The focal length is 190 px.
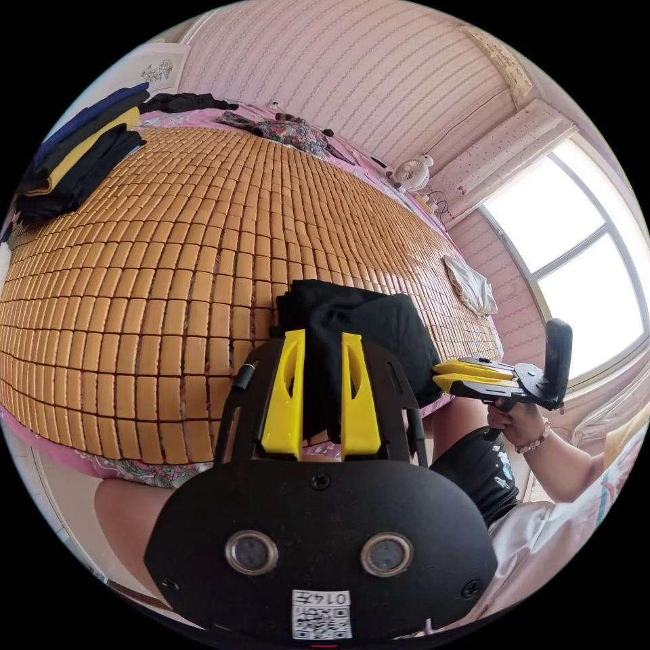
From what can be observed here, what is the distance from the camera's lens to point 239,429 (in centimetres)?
6.3

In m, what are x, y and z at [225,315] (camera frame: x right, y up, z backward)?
(-0.116, 0.018, -0.197)

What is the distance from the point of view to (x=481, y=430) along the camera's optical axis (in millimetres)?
325

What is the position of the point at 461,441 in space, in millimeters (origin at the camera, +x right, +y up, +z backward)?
(313, -258, -333)

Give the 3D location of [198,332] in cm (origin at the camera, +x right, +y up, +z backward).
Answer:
(-13.6, -0.1, -17.4)

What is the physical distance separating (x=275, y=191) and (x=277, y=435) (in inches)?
17.78

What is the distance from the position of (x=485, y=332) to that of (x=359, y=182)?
3.036ft

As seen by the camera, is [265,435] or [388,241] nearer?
[265,435]

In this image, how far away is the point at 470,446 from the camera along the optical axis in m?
0.307

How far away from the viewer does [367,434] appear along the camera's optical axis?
0.213 ft

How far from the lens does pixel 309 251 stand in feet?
1.014

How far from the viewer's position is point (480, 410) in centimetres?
38.3

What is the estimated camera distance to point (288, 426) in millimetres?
67

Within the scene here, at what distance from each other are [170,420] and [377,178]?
1296 mm

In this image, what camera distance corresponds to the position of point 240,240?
0.244m

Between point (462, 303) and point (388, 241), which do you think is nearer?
point (388, 241)

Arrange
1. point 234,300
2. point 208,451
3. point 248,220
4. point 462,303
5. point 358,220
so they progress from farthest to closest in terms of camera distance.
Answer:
point 462,303
point 358,220
point 248,220
point 234,300
point 208,451

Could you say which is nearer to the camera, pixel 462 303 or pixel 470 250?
pixel 462 303

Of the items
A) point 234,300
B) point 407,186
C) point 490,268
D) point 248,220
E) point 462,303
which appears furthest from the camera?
point 490,268

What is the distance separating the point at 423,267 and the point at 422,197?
3.543 ft

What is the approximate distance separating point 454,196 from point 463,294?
160.1cm

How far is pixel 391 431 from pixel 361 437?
0.039 feet

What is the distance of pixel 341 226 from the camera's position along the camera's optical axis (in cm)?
40.9
